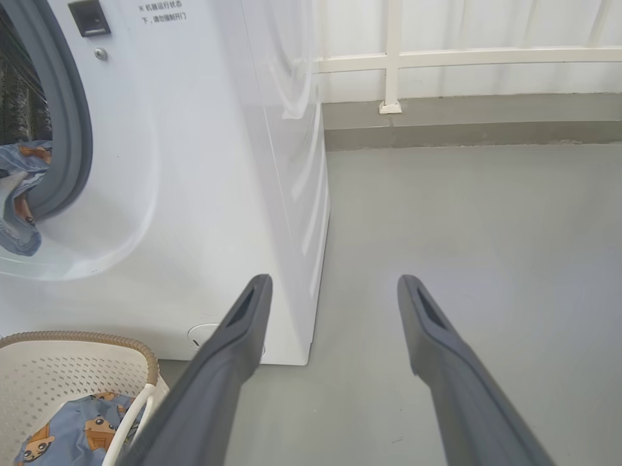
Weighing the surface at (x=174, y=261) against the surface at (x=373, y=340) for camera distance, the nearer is the surface at (x=174, y=261).
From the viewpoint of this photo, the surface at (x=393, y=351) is 49.3 centimetres away.
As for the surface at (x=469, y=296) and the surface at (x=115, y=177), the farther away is the surface at (x=469, y=296).
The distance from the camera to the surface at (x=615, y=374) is 41.4 centimetres.
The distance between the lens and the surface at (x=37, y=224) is 36.0 centimetres.
